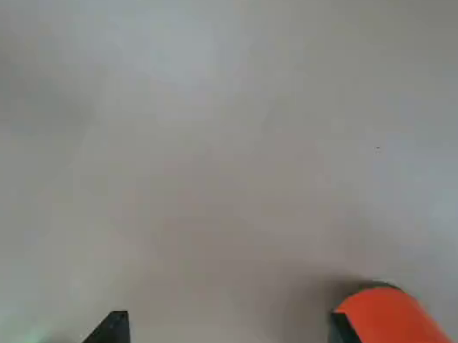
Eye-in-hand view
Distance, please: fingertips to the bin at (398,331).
0.403 metres

